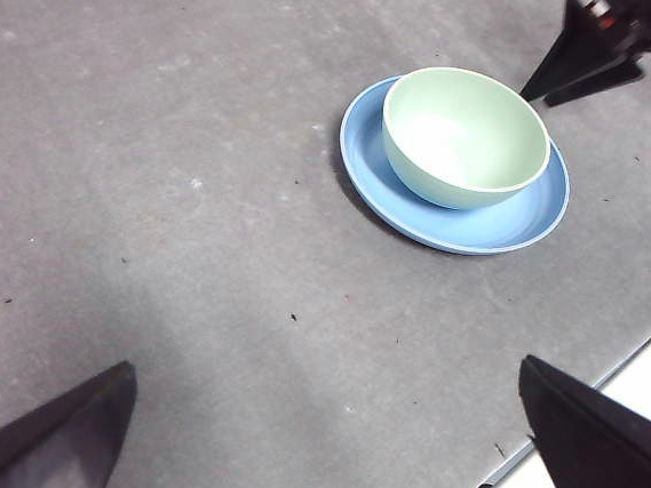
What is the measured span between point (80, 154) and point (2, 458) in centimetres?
36.9

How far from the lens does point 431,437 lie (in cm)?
33.0

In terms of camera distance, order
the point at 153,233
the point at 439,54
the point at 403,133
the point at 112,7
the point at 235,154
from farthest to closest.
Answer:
the point at 439,54 > the point at 112,7 > the point at 403,133 > the point at 235,154 > the point at 153,233

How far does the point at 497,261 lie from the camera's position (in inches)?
16.49

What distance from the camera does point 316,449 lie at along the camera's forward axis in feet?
1.03

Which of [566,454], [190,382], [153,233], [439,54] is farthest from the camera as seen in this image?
[439,54]

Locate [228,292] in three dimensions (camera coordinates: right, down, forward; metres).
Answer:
(-0.068, 0.034, 0.362)

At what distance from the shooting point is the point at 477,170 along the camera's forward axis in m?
0.47

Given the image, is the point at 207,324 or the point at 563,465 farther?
the point at 207,324

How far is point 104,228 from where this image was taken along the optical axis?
1.228 feet

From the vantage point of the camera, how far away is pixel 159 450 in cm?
30.0

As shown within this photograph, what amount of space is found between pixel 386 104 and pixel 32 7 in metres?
0.35

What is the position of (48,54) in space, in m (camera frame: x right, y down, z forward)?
(-0.242, -0.167, 0.461)

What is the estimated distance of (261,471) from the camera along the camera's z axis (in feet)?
0.99

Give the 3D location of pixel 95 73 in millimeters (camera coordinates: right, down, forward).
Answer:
(-200, -148, 457)

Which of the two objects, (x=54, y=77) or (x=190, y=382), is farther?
(x=54, y=77)

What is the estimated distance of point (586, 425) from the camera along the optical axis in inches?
3.65

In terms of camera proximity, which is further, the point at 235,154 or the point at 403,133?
the point at 403,133

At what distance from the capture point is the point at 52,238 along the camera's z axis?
36.3 centimetres

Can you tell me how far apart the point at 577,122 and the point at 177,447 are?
48.3 centimetres

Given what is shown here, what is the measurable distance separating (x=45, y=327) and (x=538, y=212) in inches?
14.92

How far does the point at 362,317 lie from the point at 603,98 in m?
0.40

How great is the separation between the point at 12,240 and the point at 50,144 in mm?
90
